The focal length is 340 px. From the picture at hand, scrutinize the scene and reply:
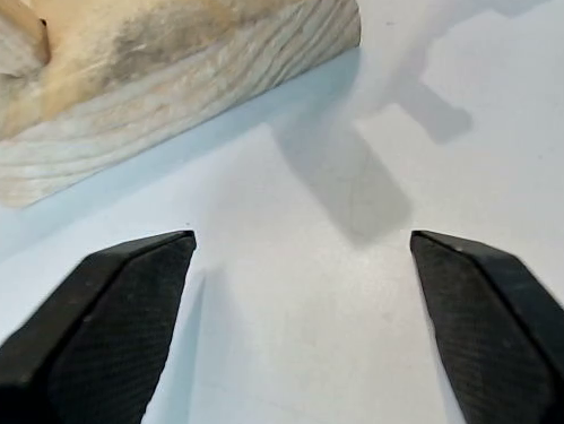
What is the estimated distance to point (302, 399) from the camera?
0.300 ft

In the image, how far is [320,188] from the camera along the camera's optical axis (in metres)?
0.124

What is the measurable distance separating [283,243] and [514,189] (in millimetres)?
78

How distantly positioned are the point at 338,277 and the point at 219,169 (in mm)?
65

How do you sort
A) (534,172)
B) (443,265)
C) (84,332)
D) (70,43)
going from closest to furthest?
(84,332) → (443,265) → (534,172) → (70,43)

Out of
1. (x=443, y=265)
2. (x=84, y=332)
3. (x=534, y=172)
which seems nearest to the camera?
(x=84, y=332)

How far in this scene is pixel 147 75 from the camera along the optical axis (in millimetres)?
126

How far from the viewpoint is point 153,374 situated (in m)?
0.079

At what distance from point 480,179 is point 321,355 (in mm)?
78

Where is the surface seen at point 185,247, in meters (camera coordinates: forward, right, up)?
(0.092, -0.025, -0.009)

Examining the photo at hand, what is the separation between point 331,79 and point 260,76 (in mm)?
31

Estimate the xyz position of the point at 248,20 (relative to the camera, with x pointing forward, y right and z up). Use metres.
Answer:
(0.130, -0.012, 0.071)

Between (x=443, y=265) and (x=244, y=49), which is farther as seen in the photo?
(x=244, y=49)

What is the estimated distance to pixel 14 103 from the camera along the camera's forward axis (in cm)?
13.2

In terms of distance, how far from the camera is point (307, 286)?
10.7 centimetres

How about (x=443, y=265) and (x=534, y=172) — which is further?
(x=534, y=172)

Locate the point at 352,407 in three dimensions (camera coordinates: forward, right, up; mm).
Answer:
(88, 18, -51)

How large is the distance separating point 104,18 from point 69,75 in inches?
1.30

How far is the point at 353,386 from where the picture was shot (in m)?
0.090

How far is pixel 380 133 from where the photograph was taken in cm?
13.0

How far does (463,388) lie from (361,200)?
0.210 feet

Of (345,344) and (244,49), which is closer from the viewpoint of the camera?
(345,344)

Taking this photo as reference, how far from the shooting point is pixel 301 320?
102mm
